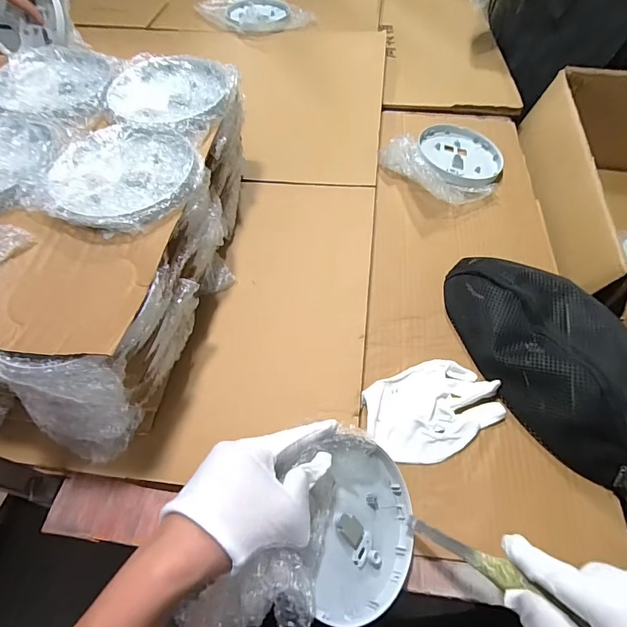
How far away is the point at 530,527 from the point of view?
1.203 feet

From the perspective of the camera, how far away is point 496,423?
414 mm

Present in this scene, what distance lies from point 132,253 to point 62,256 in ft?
0.20

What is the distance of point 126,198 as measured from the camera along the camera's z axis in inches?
14.69

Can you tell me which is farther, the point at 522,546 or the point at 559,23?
the point at 559,23

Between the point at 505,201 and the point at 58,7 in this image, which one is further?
the point at 58,7

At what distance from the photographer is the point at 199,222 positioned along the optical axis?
0.41 metres

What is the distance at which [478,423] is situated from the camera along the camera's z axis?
1.345ft

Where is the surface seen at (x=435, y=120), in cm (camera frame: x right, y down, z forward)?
(21.7, -34.3, 70.2)

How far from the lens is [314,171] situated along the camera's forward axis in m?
0.59

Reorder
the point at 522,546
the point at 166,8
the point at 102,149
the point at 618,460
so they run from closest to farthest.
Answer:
the point at 522,546 < the point at 618,460 < the point at 102,149 < the point at 166,8

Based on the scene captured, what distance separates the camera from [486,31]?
0.85m

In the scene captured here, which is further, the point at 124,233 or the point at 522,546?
the point at 124,233

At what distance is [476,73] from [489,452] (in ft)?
2.37

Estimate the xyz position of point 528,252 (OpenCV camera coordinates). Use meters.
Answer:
(0.292, -0.084, 0.538)

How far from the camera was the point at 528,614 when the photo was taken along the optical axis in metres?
0.26

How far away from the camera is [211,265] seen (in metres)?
0.48

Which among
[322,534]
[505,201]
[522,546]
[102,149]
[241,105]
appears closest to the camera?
[522,546]

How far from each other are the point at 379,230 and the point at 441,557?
392 millimetres

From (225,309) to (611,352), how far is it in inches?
16.19

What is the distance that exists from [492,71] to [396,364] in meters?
0.67

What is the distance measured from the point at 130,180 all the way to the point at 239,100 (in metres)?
0.19

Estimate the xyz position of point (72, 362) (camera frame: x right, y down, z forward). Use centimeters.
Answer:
(-17.7, 3.6, 29.0)
